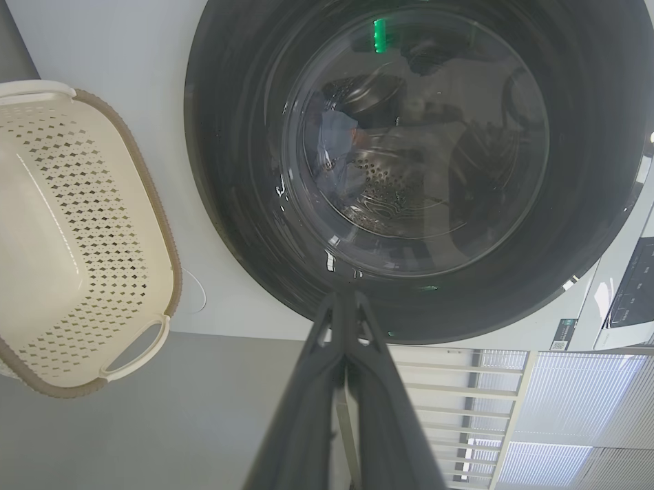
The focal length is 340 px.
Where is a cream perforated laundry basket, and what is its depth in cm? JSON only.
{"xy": [47, 265], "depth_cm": 41.5}
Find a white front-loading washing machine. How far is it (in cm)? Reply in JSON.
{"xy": [414, 150], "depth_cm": 41.3}
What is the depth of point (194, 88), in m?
0.33
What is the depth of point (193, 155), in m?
0.37
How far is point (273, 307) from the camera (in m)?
0.52
